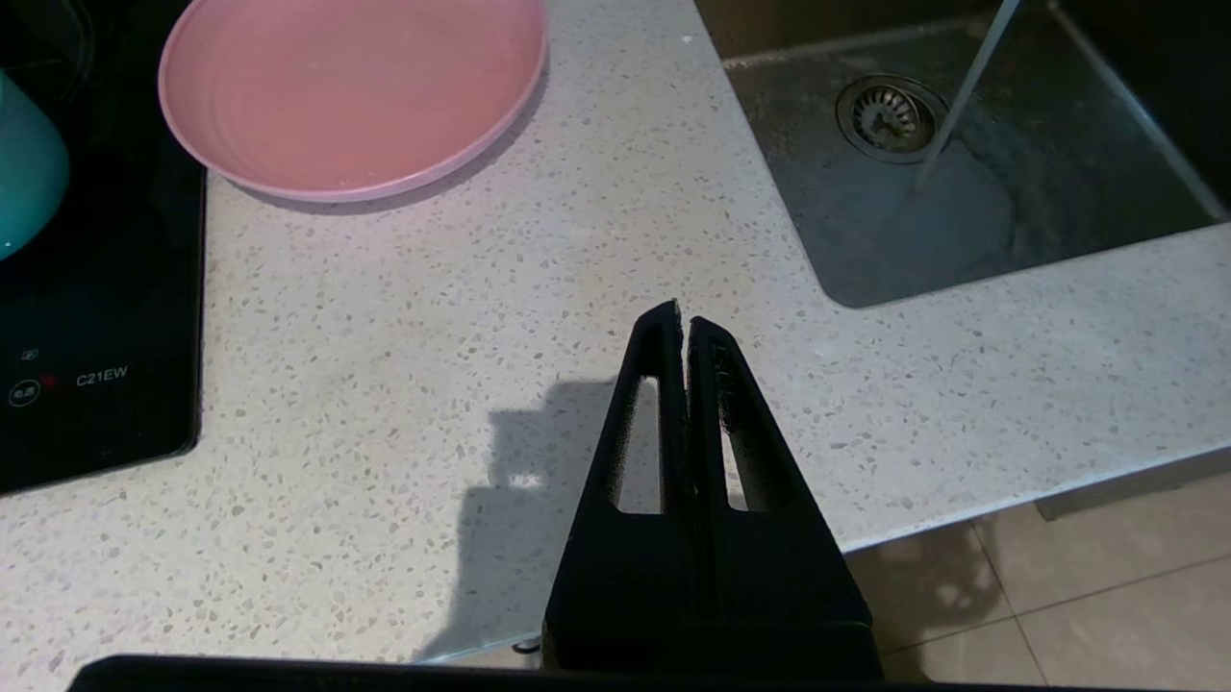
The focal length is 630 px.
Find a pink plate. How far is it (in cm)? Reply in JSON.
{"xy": [335, 97], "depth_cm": 33.6}
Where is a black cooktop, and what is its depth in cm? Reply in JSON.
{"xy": [100, 284], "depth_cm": 28.6}
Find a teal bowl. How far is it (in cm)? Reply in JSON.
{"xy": [32, 145], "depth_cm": 27.6}
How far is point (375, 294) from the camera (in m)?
0.28
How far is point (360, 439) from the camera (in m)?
0.26
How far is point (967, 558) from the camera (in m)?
0.97
